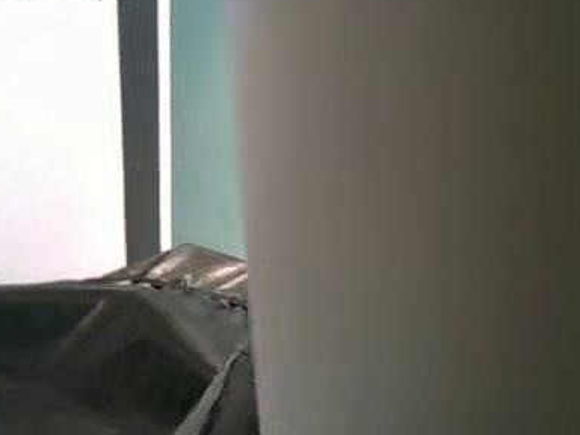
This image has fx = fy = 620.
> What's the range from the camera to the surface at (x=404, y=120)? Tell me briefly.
Roughly 44mm.
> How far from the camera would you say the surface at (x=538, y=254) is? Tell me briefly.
Around 42mm.
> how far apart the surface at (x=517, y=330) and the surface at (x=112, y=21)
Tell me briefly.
Estimated: 717mm.
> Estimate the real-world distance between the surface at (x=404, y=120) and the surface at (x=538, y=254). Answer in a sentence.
That's roughly 14mm.
